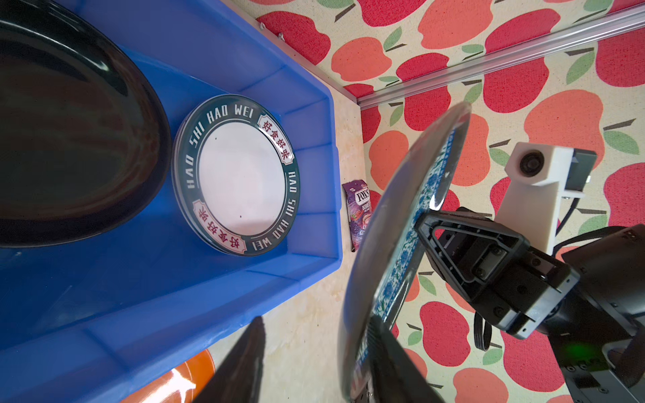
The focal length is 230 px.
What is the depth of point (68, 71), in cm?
15.7
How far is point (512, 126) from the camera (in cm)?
57.8
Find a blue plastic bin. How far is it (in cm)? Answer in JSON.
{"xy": [115, 304], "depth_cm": 18.4}
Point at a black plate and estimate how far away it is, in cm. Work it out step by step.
Position in the image: (86, 143)
Edges: (85, 21), (85, 237)
Span in the image = 237 - 21 = 216 px
Real span ≈ 14.3 cm
Distance from the camera = focal length * real span / span in the image = 230 * 14.3 / 216 = 15.2 cm
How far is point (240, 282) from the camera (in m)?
0.24
